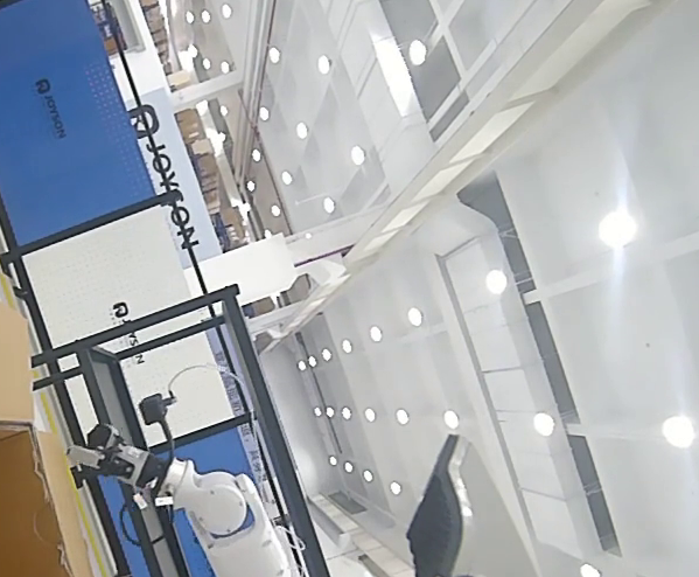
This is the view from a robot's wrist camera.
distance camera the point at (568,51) 514.0 centimetres.
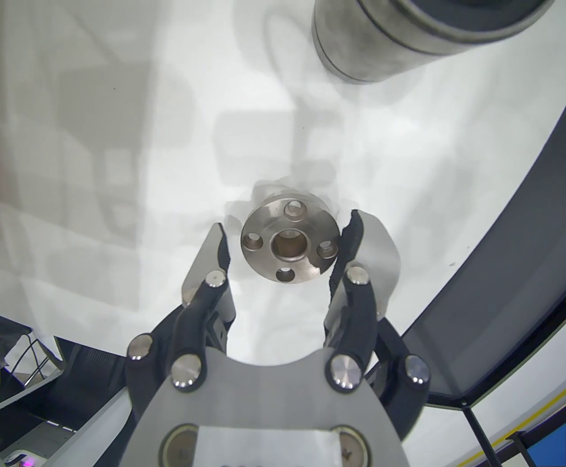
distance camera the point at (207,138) 11.4 centimetres.
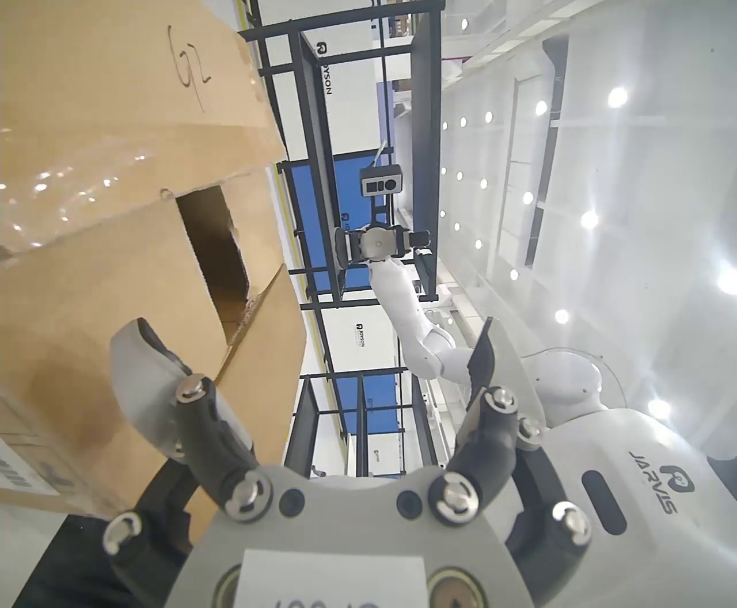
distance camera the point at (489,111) 466.1 centimetres.
